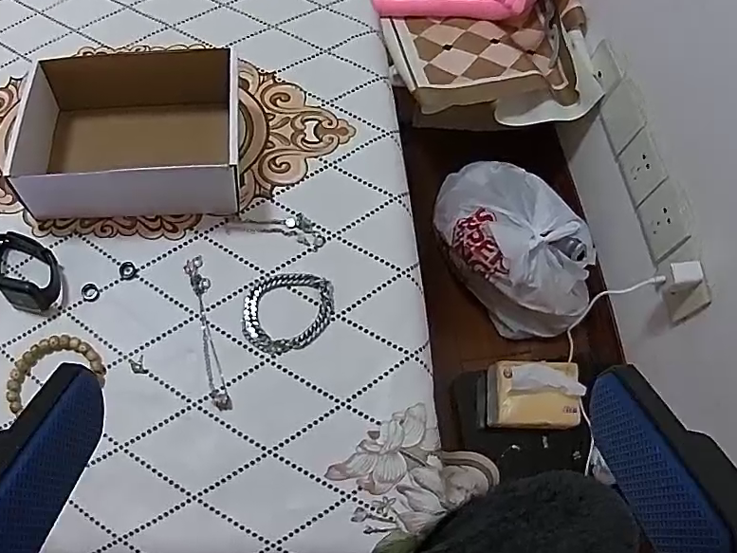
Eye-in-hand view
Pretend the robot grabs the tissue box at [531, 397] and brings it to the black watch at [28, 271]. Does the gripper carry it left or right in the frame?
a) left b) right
a) left
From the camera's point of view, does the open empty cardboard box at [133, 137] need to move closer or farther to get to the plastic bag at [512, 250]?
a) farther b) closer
a) farther
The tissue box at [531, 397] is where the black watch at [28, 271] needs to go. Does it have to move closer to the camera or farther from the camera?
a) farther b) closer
a) farther
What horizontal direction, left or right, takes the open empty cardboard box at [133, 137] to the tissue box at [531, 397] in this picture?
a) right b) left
a) right
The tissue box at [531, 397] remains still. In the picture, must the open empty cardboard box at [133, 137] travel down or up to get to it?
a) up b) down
b) down
